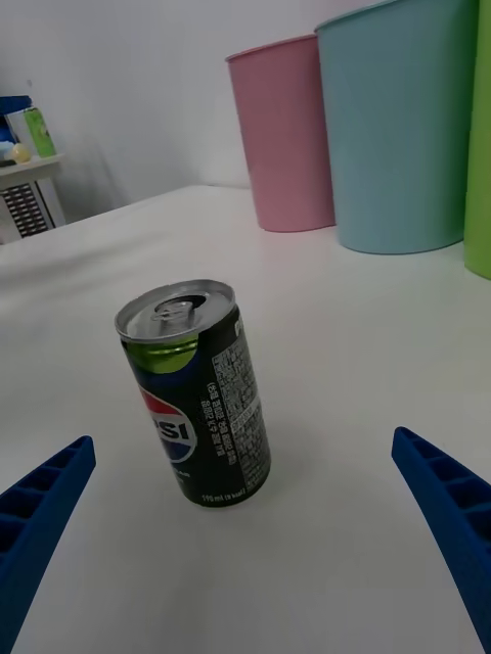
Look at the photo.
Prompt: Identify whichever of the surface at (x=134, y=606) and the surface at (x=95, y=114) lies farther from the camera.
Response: surface at (x=95, y=114)

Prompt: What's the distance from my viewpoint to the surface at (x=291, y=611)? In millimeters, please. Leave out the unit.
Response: 154

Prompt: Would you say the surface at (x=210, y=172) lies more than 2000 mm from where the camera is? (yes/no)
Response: no

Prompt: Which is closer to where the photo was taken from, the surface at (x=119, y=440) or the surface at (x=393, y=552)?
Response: surface at (x=393, y=552)

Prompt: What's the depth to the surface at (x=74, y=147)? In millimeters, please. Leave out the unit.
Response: 1739

